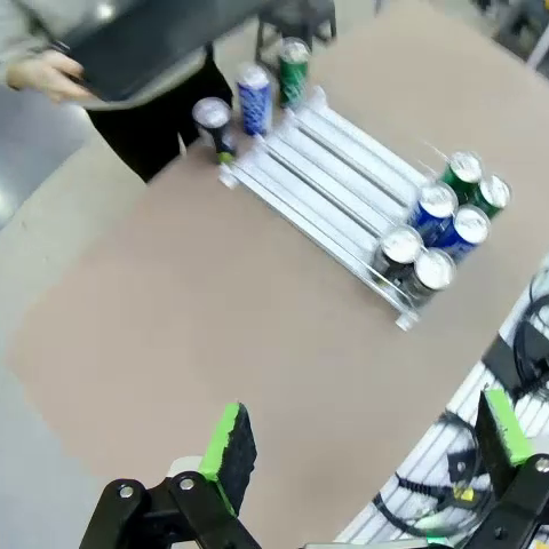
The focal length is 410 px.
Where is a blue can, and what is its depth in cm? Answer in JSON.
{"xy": [466, 233], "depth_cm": 50.4}
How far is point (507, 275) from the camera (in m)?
0.651
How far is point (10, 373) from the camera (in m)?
1.303
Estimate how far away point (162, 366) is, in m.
0.559
